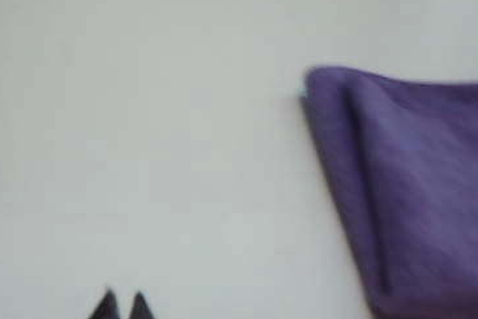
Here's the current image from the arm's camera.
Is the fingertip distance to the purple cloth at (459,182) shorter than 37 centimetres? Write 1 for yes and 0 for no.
1

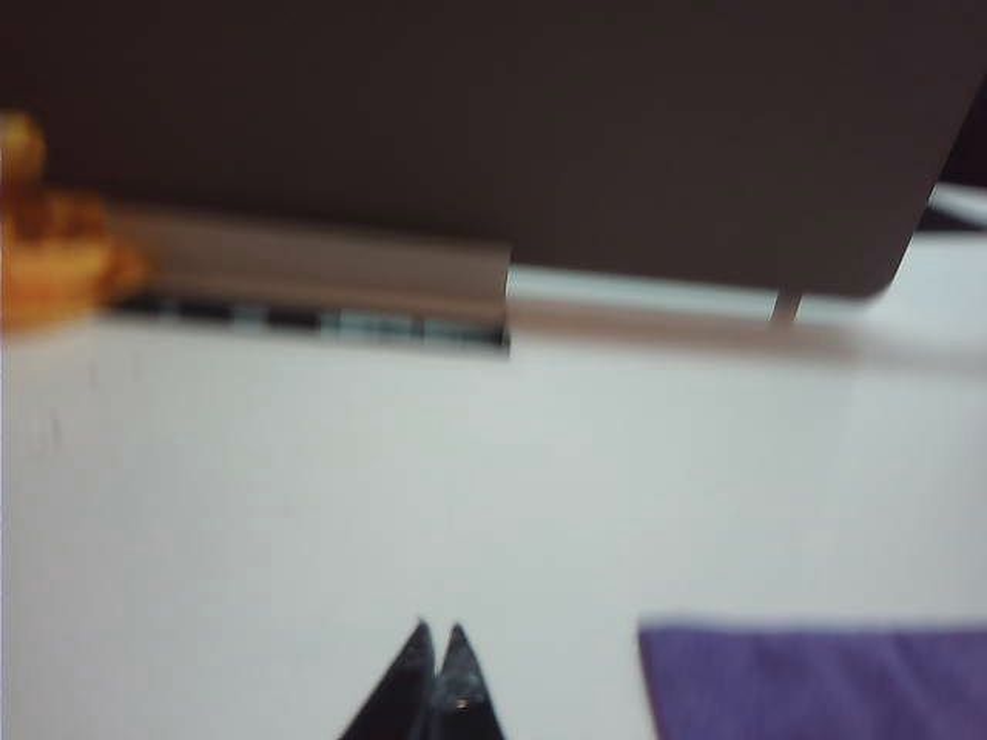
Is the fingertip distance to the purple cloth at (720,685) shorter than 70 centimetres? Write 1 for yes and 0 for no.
1

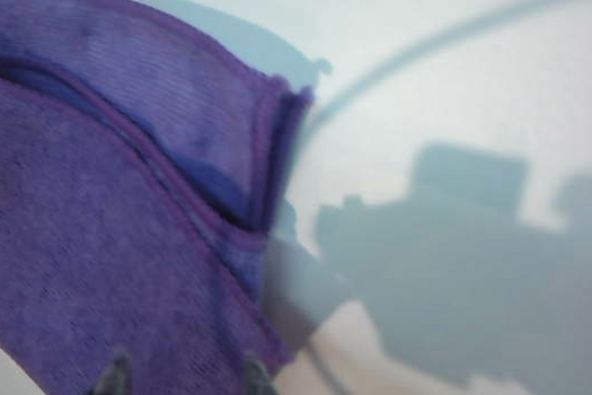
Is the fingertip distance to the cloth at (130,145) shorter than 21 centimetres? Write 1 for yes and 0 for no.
1

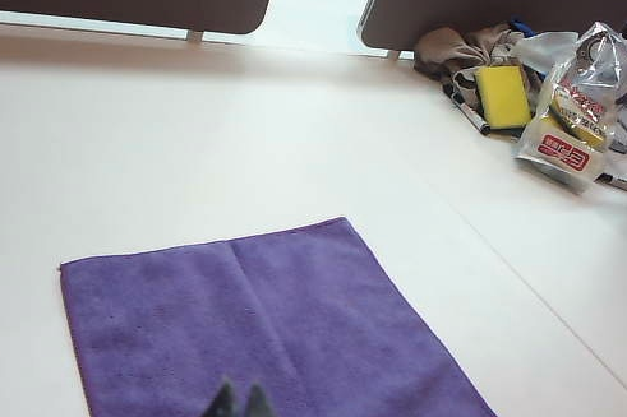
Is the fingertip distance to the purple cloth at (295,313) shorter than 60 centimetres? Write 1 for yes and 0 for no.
1

